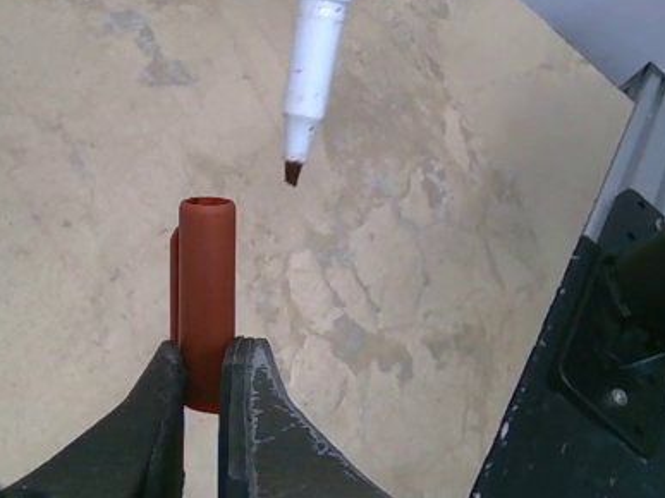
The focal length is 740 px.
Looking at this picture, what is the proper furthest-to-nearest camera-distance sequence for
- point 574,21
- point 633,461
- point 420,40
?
point 574,21, point 420,40, point 633,461

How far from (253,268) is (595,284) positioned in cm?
22.3

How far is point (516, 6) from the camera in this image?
619 mm

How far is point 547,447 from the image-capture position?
0.381 metres

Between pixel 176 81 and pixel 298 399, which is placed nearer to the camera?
pixel 298 399

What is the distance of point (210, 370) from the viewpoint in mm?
136

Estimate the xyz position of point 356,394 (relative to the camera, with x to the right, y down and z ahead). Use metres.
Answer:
(0.010, 0.066, 0.340)

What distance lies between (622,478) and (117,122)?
0.310m

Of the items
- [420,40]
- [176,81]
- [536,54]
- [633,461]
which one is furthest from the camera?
[536,54]

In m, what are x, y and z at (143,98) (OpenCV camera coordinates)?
(-0.095, -0.075, 0.361)

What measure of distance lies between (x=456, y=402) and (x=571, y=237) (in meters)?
0.174

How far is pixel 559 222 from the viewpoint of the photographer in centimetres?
49.2

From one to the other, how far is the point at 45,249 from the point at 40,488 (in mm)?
237

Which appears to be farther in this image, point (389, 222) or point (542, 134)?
point (542, 134)

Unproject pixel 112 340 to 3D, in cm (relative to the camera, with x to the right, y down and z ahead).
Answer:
(-8.8, 3.7, 28.9)

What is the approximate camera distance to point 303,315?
34.6 centimetres

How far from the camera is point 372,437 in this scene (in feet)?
1.091

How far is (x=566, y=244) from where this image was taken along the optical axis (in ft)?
1.584

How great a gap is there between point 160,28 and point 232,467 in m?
0.350

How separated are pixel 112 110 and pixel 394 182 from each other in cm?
16.5

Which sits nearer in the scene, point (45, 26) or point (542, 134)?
point (45, 26)

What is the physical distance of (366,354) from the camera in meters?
0.354

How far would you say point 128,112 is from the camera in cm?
35.1
